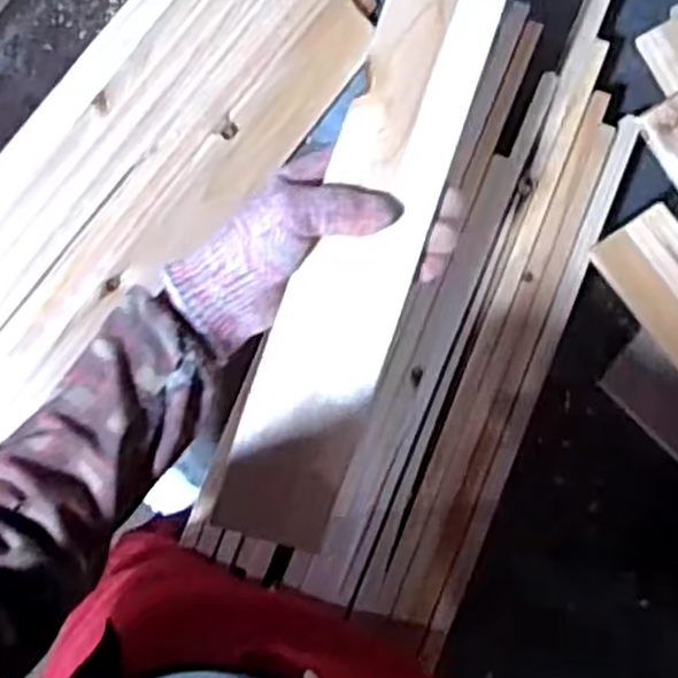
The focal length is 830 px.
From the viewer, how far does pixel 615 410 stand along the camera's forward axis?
0.725 meters

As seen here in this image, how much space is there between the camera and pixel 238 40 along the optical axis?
2.272ft

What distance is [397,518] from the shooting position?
667mm

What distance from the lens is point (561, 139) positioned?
670 millimetres

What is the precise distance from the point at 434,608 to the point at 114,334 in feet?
1.133

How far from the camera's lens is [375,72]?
18.42 inches

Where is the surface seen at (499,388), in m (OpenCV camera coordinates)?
(0.124, 0.035, 0.668)

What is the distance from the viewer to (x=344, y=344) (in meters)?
0.499

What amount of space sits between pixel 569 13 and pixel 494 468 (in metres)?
0.417

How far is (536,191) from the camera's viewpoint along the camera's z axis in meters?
0.673

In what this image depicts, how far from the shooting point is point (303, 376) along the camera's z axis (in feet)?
1.638

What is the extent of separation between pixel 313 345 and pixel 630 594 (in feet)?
1.296

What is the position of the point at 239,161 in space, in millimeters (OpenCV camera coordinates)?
(-87, -155, 704)

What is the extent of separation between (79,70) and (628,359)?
536mm

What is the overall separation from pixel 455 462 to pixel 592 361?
15.8 centimetres

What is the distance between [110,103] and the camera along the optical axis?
69.1 centimetres

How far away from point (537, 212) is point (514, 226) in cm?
2.2

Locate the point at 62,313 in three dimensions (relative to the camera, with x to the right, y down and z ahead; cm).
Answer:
(-23.0, -2.3, 68.6)
